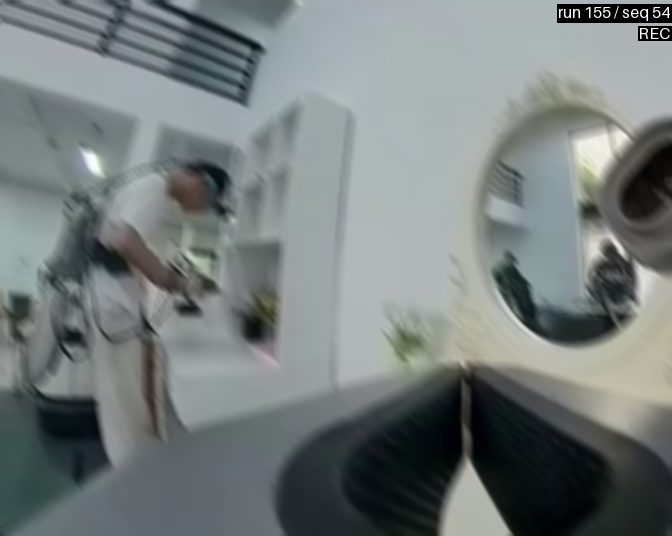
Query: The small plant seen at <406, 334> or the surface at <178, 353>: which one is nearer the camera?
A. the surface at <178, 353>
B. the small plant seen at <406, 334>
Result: B
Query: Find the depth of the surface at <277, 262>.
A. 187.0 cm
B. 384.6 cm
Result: A
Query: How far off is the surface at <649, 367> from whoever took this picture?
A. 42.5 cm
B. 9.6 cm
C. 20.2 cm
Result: A
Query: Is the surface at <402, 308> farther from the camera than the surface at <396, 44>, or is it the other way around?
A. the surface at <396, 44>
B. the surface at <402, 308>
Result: A
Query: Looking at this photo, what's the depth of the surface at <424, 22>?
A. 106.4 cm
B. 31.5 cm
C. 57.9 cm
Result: A
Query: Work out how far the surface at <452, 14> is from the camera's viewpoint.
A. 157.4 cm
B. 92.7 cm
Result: B
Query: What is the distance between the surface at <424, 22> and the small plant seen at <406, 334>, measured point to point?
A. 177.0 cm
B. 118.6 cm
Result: B
